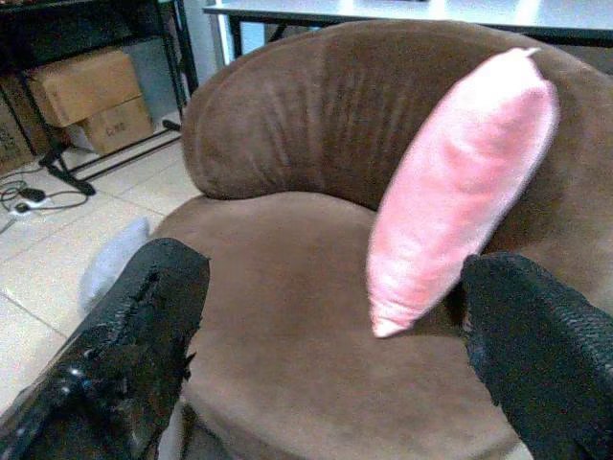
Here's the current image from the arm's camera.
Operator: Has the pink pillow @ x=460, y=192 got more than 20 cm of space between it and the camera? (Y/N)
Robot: Y
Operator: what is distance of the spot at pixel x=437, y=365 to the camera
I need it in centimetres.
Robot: 54.2 cm
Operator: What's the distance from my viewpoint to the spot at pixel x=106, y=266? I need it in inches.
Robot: 30.0 in
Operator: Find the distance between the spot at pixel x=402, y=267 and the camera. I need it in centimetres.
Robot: 52.2 cm
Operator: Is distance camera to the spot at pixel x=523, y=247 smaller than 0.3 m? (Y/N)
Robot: N
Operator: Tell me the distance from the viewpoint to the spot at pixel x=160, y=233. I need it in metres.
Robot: 0.827 m
